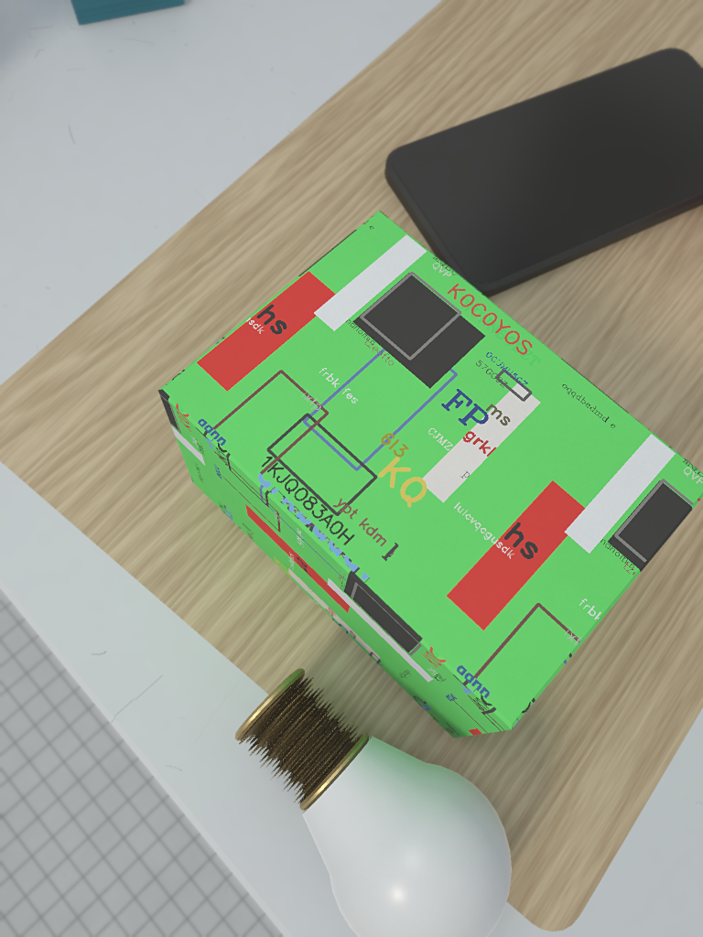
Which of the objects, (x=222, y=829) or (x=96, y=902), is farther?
(x=96, y=902)

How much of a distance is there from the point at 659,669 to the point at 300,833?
119 mm

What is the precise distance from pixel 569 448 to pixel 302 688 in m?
0.09

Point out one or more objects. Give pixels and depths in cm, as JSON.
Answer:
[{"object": "phone", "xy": [558, 171], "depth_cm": 29.3}]

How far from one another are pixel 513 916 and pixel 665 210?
0.25 meters

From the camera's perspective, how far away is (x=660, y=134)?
0.30 metres

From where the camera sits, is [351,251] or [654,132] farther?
[654,132]

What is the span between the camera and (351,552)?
0.17m

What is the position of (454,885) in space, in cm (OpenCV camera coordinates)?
(2.3, 9.3, 16.9)

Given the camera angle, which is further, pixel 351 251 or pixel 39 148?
pixel 39 148

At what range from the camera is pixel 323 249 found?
283 millimetres

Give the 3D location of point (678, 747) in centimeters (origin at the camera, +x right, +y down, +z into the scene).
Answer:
(9.8, 8.3, 22.6)

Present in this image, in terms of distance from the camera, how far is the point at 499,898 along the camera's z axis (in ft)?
0.58

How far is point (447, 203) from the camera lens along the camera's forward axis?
28.4 centimetres

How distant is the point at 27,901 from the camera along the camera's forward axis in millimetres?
786

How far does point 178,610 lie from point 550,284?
178 millimetres

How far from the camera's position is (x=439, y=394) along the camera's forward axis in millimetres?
189

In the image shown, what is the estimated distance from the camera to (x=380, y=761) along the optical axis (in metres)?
0.19
